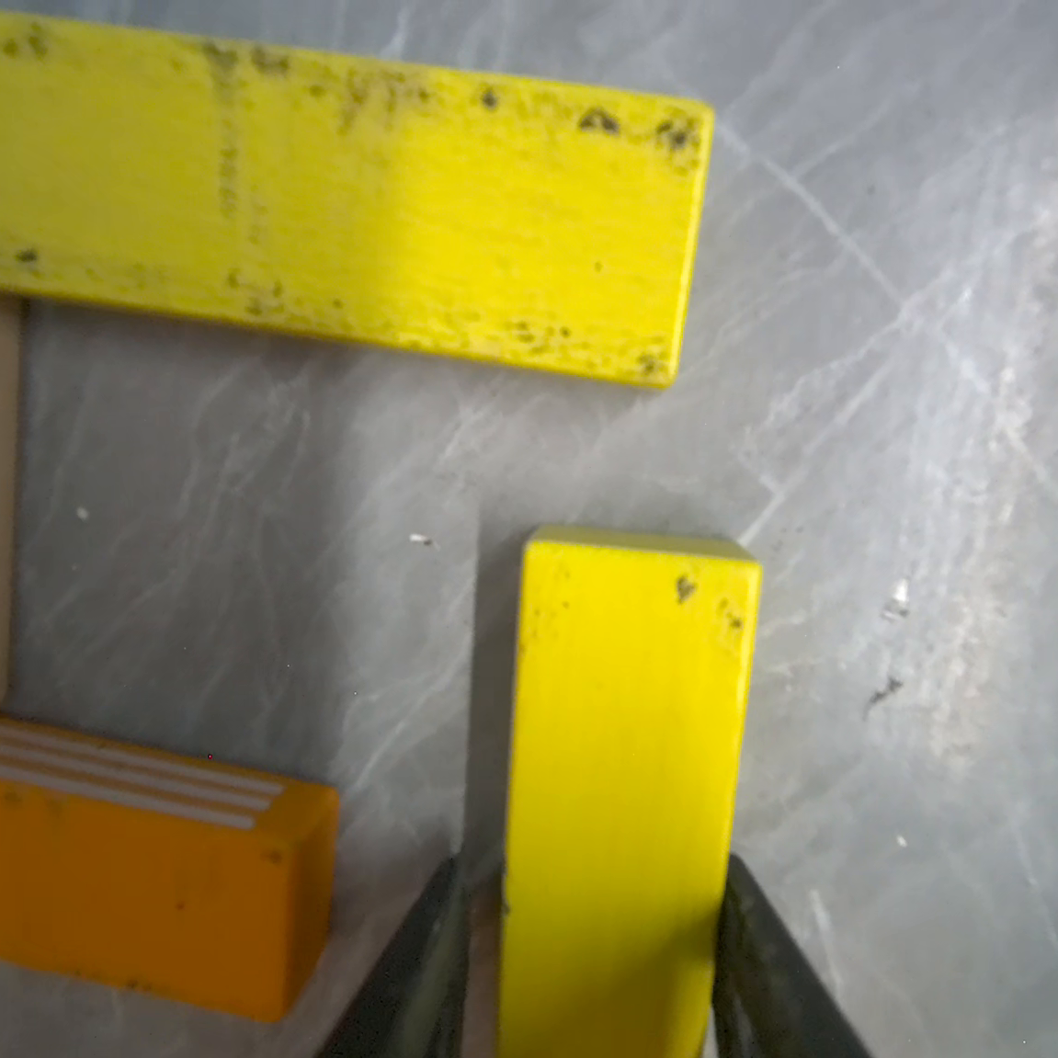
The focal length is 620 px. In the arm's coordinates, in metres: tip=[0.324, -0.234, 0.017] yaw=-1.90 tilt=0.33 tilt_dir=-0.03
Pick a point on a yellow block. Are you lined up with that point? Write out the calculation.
Yellow block: at (628, 764)
Spot straight below the gripper: (592, 892)
Error right in the picture: about 0.006 m
Error up in the picture: about 0.026 m
Picture right, in the arm's axes = (cos(yaw), sin(yaw)) = (cos(-1.90), sin(-1.90)) = (-0.323, -0.946)
Picture up, in the arm's axes = (-sin(yaw), cos(yaw)) = (0.946, -0.323)
Move = error right * picture right + error up * picture up = 0.006 * (-0.323, -0.946) + 0.026 * (0.946, -0.323) = (0.023, -0.014) m
New position = tip + move = (0.324, -0.234) + (0.023, -0.014) = (0.347, -0.248) m
Distance to move = sqrt(0.023^2 + (-0.014)^2) = 0.027 m
Lined up (within 0.02 m)? 0.027 >= 0.02, so no
